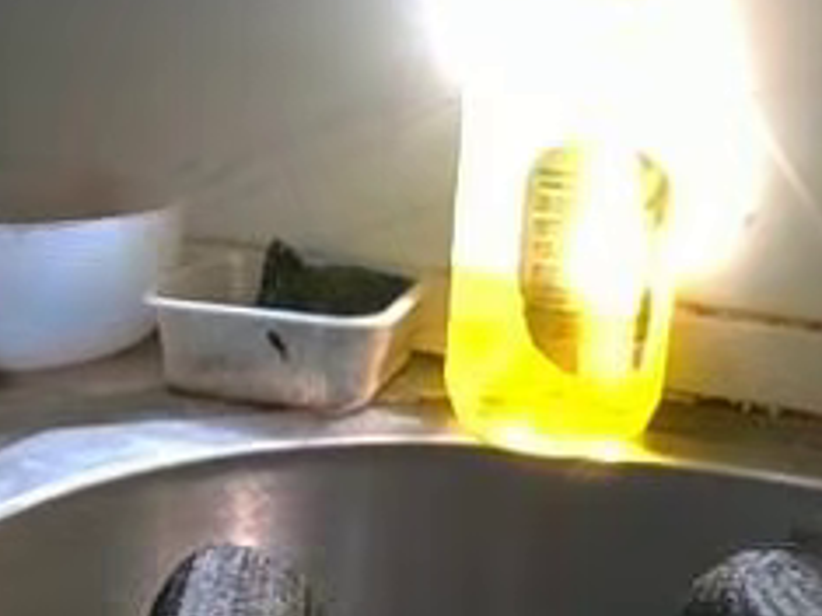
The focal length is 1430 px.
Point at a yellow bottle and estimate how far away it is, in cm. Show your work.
Location: (557, 358)
Opposite edges: (462, 155), (672, 168)
Span in pixels = √((672 - 462)² + (168 - 155)²) = 210 px
Real span ≈ 6.7 cm
Distance = focal length · real span / span in pixels = 1430 · 6.7 / 210 = 45.6 cm
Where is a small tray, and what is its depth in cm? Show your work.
Location: (246, 351)
Opposite edges: (156, 310), (407, 355)
Span in pixels = √((407 - 156)² + (355 - 310)²) = 255 px
Real span ≈ 8.7 cm
Distance = focal length · real span / span in pixels = 1430 · 8.7 / 255 = 48.8 cm
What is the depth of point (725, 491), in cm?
44.7
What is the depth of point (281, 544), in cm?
44.7
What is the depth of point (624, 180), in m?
0.428
